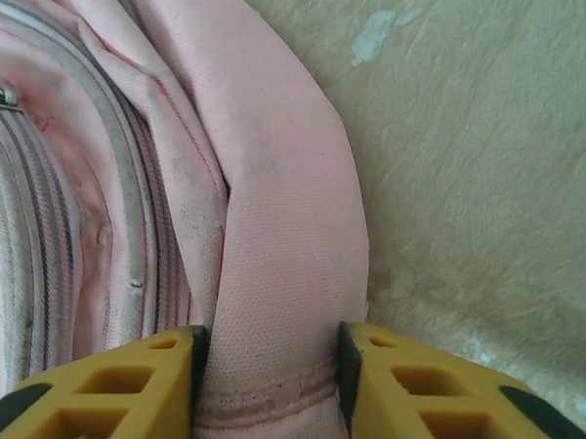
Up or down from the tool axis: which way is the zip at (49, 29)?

Up

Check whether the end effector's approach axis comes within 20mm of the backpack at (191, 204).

No

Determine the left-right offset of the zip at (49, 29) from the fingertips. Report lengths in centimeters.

Left: 7.4cm

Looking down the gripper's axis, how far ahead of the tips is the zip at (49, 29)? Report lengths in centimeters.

~6.6cm

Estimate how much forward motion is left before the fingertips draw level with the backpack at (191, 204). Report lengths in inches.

~0.5in

